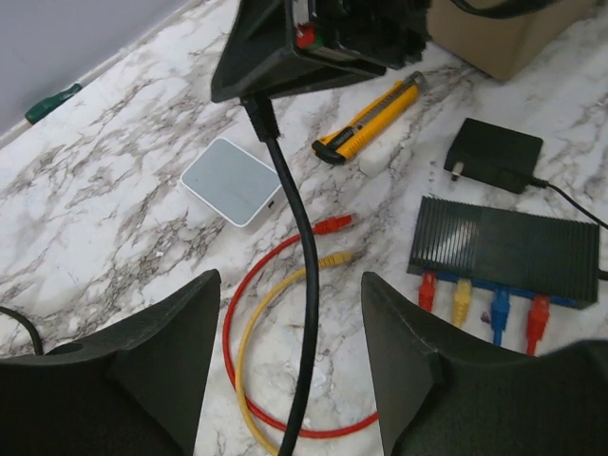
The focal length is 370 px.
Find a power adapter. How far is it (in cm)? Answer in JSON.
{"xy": [494, 153], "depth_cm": 32.9}
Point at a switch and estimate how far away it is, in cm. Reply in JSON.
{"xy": [503, 249], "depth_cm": 30.1}
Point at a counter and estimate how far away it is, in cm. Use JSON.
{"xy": [124, 238], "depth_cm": 41.1}
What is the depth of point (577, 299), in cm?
27.9
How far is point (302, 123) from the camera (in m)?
0.422
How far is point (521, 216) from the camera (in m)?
0.307
